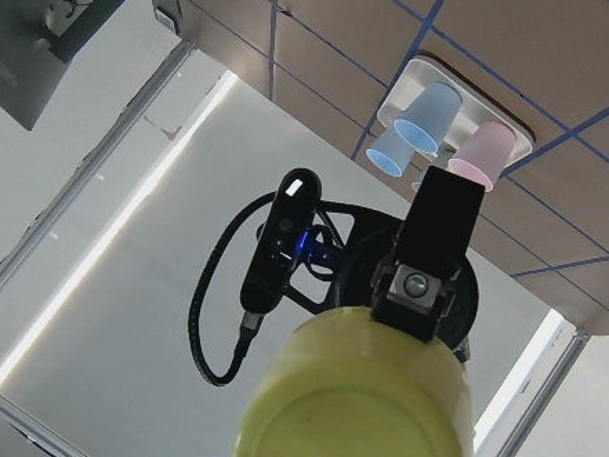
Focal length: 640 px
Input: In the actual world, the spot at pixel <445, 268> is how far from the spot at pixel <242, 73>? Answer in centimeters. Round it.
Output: 134 centimeters
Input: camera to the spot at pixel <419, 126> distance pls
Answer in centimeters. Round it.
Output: 92 centimeters
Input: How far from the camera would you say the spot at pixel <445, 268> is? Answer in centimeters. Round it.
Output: 25 centimeters
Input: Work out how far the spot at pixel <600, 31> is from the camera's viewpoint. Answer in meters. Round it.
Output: 0.65 meters
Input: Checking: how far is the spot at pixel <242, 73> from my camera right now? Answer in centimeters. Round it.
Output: 152 centimeters
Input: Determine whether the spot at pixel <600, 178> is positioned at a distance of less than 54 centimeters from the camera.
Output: No
